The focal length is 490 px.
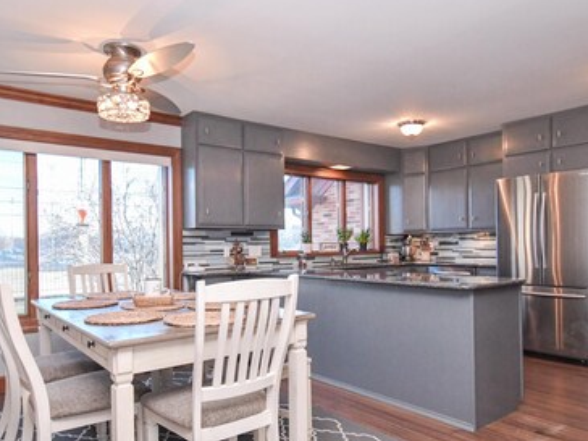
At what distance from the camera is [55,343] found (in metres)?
3.68

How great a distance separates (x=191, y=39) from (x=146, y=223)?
2.08 metres

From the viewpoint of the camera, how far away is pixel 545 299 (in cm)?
453

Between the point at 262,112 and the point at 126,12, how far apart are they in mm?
2077

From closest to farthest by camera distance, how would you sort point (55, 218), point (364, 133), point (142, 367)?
point (142, 367) < point (55, 218) < point (364, 133)

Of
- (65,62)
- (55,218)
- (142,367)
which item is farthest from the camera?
(55,218)

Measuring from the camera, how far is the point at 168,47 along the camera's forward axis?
2267mm

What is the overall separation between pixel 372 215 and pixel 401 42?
3.53 m

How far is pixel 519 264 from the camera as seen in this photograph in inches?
186

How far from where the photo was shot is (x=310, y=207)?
5788mm

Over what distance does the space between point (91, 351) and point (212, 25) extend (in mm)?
1814

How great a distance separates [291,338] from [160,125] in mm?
2881

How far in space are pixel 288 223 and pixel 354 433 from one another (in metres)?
3.08

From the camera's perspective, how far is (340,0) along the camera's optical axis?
249cm

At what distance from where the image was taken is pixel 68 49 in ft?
9.86

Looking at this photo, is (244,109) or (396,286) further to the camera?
(244,109)

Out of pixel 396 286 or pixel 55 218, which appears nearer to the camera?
pixel 396 286

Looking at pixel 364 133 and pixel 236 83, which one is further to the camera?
pixel 364 133

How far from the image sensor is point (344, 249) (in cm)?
527

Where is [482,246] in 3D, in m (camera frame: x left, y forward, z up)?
(-2.23, 5.86, -0.32)

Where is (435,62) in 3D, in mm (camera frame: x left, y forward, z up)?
(-944, 3367, 1054)

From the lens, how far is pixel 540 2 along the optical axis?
2.55 metres

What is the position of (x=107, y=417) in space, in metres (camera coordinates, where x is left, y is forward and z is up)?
(0.81, 2.06, -0.86)
